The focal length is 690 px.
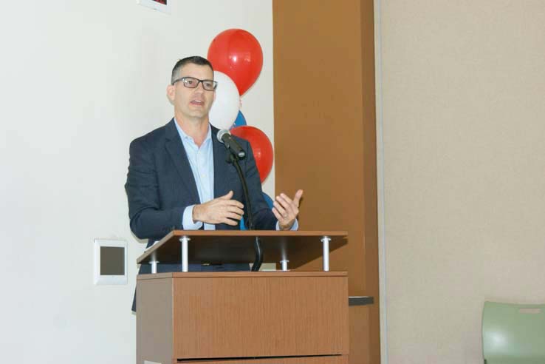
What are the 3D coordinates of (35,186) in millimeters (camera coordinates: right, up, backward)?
(-1168, -20, -3418)

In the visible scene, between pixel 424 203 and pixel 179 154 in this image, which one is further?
pixel 424 203

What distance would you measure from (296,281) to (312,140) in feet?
8.60

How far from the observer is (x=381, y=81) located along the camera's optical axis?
14.8 ft

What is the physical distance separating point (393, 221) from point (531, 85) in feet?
3.80

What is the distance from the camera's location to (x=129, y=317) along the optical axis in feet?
12.4

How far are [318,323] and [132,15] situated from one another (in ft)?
8.41

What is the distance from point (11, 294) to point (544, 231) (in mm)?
2727

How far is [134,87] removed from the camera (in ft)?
13.1

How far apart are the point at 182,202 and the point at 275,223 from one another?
0.37m

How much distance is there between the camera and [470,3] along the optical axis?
410cm

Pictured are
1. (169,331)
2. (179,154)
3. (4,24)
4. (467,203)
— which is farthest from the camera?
(467,203)

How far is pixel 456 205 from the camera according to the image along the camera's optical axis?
4.05 metres

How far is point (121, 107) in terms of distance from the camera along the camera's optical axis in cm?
390

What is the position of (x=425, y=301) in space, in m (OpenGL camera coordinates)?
(0.92, -0.71, -4.14)

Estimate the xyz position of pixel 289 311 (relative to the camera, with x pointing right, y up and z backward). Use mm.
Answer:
(49, -382, -2055)

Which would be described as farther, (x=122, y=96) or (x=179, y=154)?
(x=122, y=96)

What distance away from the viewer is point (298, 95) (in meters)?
4.75

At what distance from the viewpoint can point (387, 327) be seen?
4.32 m

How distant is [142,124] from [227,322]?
225 centimetres

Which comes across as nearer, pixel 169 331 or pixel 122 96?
pixel 169 331

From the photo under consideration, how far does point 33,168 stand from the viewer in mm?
3412

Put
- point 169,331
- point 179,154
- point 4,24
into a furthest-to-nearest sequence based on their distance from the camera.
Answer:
point 4,24 > point 179,154 > point 169,331
